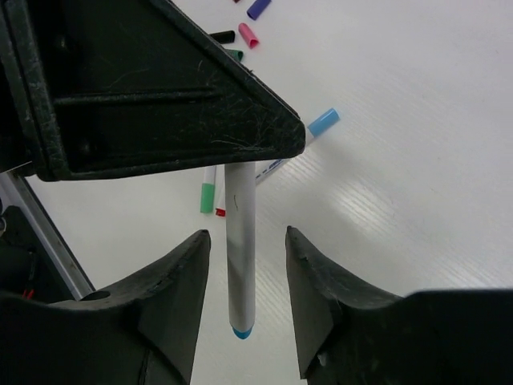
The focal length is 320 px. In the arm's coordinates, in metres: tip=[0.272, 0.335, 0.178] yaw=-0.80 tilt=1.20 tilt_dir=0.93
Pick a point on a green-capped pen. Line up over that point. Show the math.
Green-capped pen: at (208, 196)
Where the gripper would land: (246, 235)
Error right in the picture ~ -0.106 m
Error up in the picture ~ 0.070 m
Picture right, in the arm's axes = (cos(yaw), sin(yaw)) = (cos(-0.80), sin(-0.80)) = (0.697, -0.717)
Picture up, in the arm's axes = (-sin(yaw), cos(yaw)) = (0.717, 0.697)
Move = error right * picture right + error up * picture up = -0.106 * (0.697, -0.717) + 0.070 * (0.717, 0.697) = (-0.024, 0.125) m
New position = tip + move = (0.272, 0.335) + (-0.024, 0.125) = (0.248, 0.460) m
Distance to move = sqrt((-0.024)**2 + 0.125**2) = 0.127 m
Lined up before the move (within 0.02 m)? 0.127 >= 0.02, so no
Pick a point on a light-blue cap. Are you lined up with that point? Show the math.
Light-blue cap: at (323, 122)
Where the gripper would land: (246, 235)
Error right in the picture ~ 0.019 m
Error up in the picture ~ 0.127 m
Picture right, in the arm's axes = (cos(yaw), sin(yaw)) = (cos(-0.80), sin(-0.80)) = (0.697, -0.717)
Picture up, in the arm's axes = (-sin(yaw), cos(yaw)) = (0.717, 0.697)
Move = error right * picture right + error up * picture up = 0.019 * (0.697, -0.717) + 0.127 * (0.717, 0.697) = (0.104, 0.075) m
New position = tip + move = (0.272, 0.335) + (0.104, 0.075) = (0.376, 0.410) m
Distance to move = sqrt(0.104**2 + 0.075**2) = 0.128 m
Lined up (within 0.02 m)? 0.128 >= 0.02, so no
